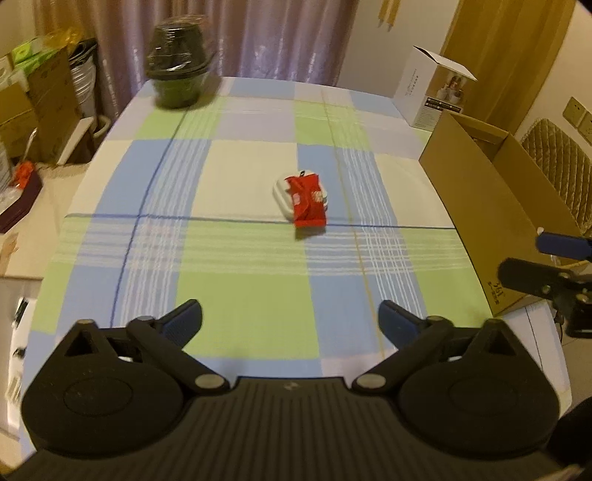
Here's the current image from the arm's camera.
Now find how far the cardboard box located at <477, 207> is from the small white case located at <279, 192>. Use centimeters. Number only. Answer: 30
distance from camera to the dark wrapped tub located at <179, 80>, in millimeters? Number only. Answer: 412
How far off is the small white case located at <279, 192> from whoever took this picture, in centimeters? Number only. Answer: 36
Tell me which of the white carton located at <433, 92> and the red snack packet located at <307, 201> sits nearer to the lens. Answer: red snack packet
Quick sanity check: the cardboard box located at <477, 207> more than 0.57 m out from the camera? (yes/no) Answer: no
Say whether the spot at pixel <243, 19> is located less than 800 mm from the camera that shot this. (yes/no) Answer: no
